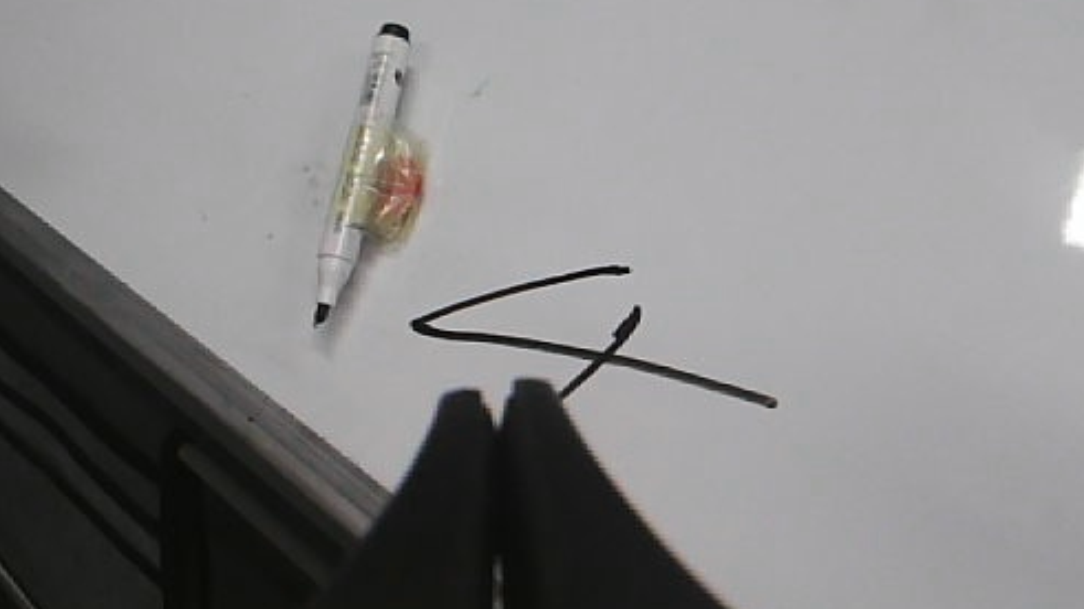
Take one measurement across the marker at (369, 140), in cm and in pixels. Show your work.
Actual span ≈ 13.4 cm
Endpoints: (320, 324), (400, 25)
Apparent span = √((400 - 320)² + (324 - 25)²) = 310 px
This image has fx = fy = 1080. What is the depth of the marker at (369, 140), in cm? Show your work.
Depth = focal length × actual span / apparent span = 1080 × 13.4 / 310 = 46.7 cm
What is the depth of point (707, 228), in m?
0.382
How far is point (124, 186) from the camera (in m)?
0.518
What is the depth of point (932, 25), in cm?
38.0
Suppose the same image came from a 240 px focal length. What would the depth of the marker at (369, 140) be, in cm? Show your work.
Depth = focal length × actual span / apparent span = 240 × 13.4 / 310 = 10.4 cm
